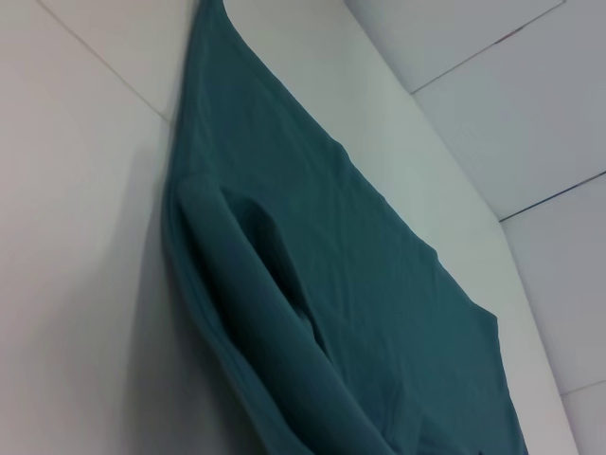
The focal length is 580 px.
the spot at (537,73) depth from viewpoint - 96 centimeters
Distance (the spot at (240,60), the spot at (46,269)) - 27 centimeters
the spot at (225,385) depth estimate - 27 centimeters
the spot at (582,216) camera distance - 110 centimeters
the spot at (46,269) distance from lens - 22 centimeters
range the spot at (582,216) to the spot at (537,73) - 31 centimeters
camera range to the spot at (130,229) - 26 centimeters
